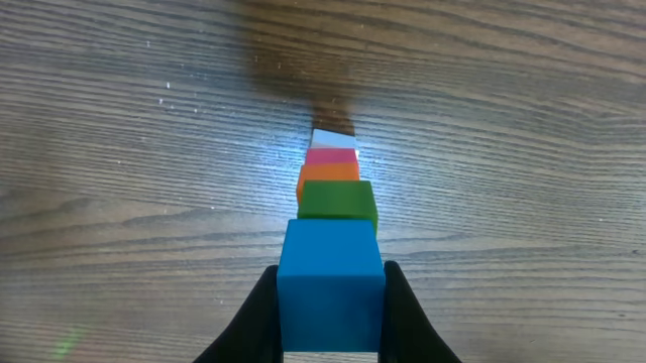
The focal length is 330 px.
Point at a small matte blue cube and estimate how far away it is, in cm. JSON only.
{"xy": [330, 282], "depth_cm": 8.0}
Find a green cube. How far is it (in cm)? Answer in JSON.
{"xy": [335, 200], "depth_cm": 11.3}
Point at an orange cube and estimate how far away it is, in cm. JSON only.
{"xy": [319, 171], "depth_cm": 14.3}
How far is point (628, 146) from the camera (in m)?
0.201
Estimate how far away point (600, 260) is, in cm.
23.4
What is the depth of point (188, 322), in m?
0.264
